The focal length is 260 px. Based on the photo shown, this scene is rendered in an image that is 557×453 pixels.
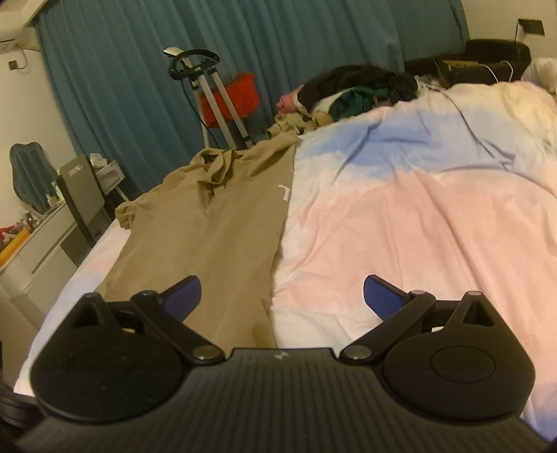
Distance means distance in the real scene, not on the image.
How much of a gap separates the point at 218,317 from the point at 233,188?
10.93 inches

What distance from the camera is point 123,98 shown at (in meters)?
1.42

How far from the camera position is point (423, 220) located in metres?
0.27

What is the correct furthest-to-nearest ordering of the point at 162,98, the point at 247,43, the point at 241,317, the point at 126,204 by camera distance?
the point at 162,98 > the point at 247,43 > the point at 126,204 > the point at 241,317

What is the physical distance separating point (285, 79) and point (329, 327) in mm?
1514

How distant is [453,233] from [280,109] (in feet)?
4.20

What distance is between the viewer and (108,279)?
0.38m

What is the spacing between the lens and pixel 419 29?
46.44 inches

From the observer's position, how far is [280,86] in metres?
1.43

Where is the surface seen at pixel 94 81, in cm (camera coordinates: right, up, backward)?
(-139.3, 100.4, -132.6)

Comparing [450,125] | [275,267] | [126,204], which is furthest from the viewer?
[126,204]

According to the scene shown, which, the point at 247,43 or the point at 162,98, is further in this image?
the point at 162,98

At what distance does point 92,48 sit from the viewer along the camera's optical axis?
46.51 inches

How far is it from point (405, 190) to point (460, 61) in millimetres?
1439

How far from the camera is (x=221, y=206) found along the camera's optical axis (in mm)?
443

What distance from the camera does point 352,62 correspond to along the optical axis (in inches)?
52.89

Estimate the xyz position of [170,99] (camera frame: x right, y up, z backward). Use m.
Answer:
(-0.745, 0.772, -1.452)

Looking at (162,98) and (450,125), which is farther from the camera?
(162,98)

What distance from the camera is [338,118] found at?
1.11 m

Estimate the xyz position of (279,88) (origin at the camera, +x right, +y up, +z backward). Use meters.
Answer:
(-0.031, 0.785, -1.443)

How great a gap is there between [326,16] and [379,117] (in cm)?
118.5

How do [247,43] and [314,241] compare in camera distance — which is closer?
[314,241]

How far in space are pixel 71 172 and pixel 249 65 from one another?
1.19 metres
